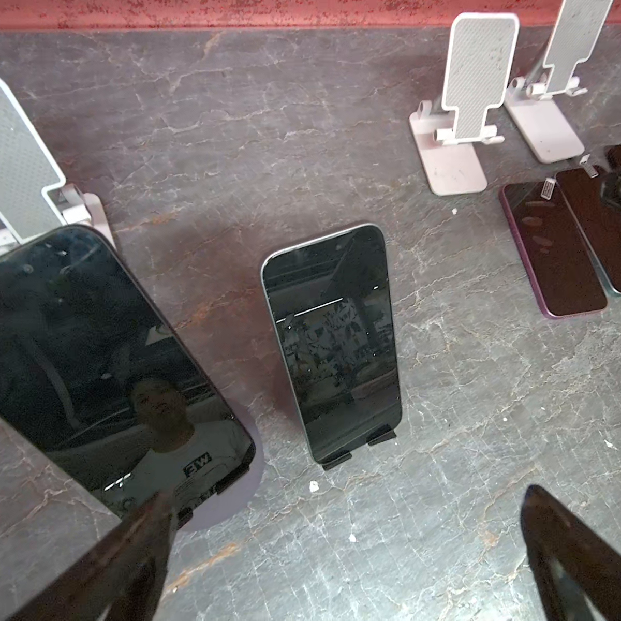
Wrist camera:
Question: Which way would you flick the large phone located at 70,365, right or left from the camera's view, to shrink its gap to the smaller phone located at 333,343?
Answer: right

Question: Which sideways direction, right or left, would not bring the gripper nearer to the large phone located at 70,365 as the camera sees it?
Answer: right

